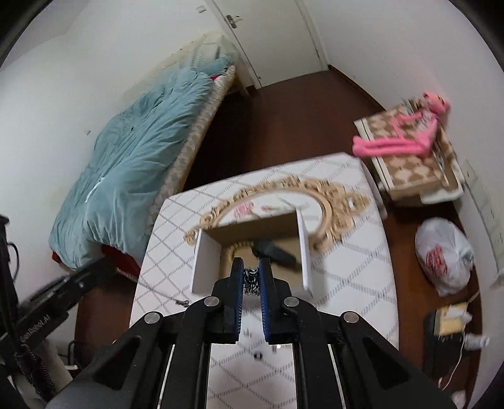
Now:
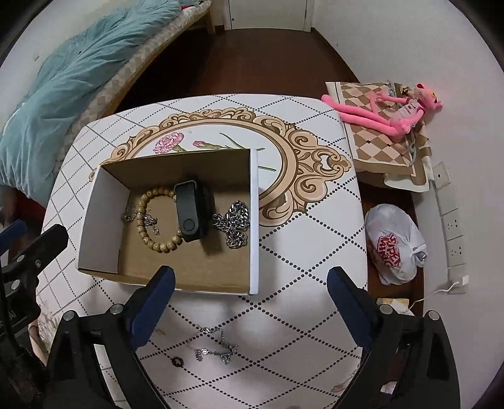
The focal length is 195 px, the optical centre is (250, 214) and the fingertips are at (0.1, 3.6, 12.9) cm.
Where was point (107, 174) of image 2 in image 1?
[207, 236]
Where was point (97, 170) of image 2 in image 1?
[199, 233]
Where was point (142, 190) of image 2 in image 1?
[230, 244]
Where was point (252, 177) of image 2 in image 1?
[299, 227]
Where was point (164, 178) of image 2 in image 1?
[246, 235]
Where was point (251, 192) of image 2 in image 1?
[299, 235]
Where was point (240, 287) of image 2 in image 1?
[299, 294]
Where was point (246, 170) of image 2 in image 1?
[296, 222]
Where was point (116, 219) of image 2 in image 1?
[214, 264]
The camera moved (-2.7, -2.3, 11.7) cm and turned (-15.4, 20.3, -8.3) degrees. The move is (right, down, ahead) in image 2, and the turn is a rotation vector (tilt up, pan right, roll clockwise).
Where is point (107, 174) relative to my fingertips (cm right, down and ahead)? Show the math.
Same point in image 1: (207, 236)
Lens distortion: too large to triangulate
Depth by eye ≈ 18.1 cm
Right of the camera ≈ -16.9 cm
Down from the camera ≈ -4.7 cm
From the fingertips = (right, down, depth) − fingertips = (-16.9, -4.7, 18.1) − (0.1, 3.6, 12.9) = (-17.0, -8.3, 5.2) cm
Is that point where the fingertips would close? no
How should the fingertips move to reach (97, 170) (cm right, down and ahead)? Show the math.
Same point in image 1: (199, 233)
Lens distortion: too large to triangulate
Depth by eye ≈ 16.5 cm
Right of the camera ≈ -17.2 cm
Down from the camera ≈ -4.9 cm
From the fingertips = (right, down, depth) − fingertips = (-17.2, -4.9, 16.5) − (0.1, 3.6, 12.9) = (-17.3, -8.5, 3.6) cm
Is that point where the fingertips would close? no
